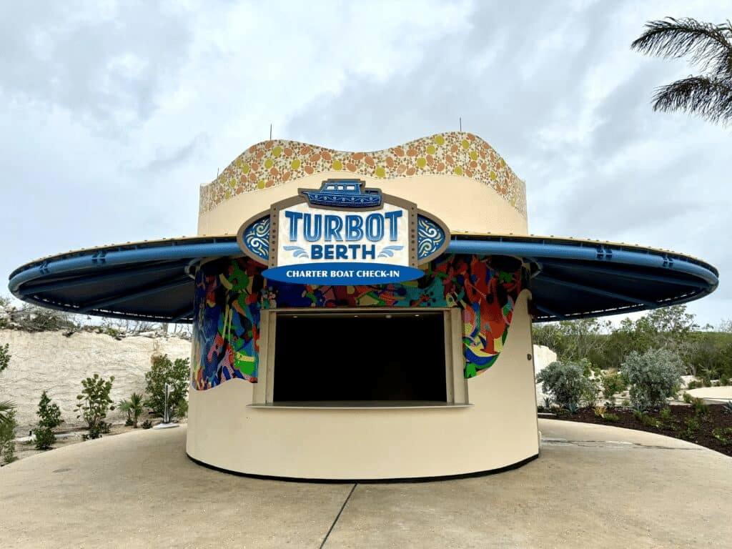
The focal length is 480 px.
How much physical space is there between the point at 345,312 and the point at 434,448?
88.8 inches

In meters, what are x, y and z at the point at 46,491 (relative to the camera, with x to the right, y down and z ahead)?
(-4.03, 2.74, 6.08)

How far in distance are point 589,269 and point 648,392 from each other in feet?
34.5

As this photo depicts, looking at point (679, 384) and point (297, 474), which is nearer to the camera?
point (297, 474)

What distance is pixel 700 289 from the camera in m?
7.79

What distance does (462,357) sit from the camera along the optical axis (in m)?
7.03

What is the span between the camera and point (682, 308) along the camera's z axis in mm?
41781

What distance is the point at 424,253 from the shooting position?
17.5 feet

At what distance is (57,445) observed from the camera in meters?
11.5

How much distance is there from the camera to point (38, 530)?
465cm

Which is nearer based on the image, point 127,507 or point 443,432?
point 127,507

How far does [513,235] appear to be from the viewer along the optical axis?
5.75m

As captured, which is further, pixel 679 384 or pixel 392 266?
pixel 679 384

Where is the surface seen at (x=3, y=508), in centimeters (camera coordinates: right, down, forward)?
(-403, 261, 537)

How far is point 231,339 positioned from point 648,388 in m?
13.6

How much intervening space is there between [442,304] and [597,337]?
44.3 meters

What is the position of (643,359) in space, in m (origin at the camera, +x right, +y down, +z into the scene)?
(8.82, 2.72, 15.34)

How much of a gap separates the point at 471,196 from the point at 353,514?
4.98 meters

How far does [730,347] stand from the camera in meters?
41.2

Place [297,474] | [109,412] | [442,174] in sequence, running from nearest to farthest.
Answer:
[297,474] < [442,174] < [109,412]

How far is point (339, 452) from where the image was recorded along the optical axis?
6449 millimetres

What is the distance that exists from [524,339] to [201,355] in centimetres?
527

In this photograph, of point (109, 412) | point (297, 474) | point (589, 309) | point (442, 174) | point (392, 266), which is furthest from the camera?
point (109, 412)
